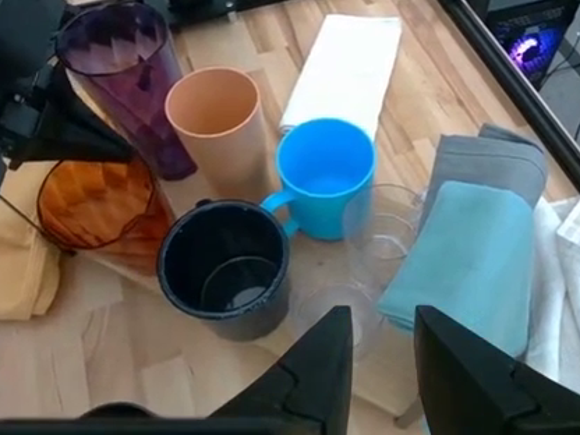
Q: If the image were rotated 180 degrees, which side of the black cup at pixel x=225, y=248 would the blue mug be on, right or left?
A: left
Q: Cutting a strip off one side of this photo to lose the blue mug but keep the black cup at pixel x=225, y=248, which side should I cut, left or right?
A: right
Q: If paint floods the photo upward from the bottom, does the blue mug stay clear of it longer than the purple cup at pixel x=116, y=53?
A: no
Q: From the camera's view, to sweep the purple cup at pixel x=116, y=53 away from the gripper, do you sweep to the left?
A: yes
